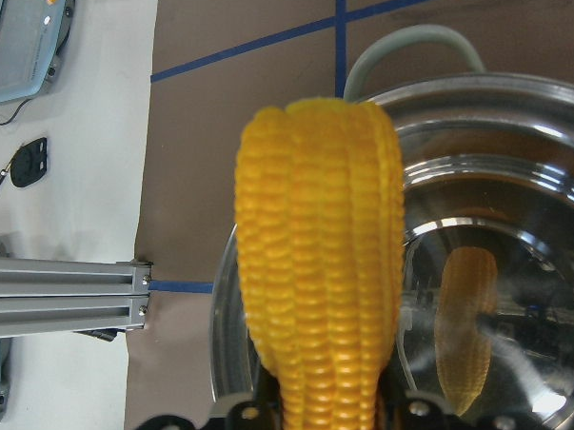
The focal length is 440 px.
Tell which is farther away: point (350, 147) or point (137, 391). point (137, 391)
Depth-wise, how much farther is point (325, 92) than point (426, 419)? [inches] 10.8 inches
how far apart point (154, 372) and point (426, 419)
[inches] 15.0 inches
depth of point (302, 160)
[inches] 4.7 inches
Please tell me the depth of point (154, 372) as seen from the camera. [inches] 17.1 inches
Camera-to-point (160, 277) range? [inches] 17.7 inches
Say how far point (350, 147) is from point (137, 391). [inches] 16.3 inches
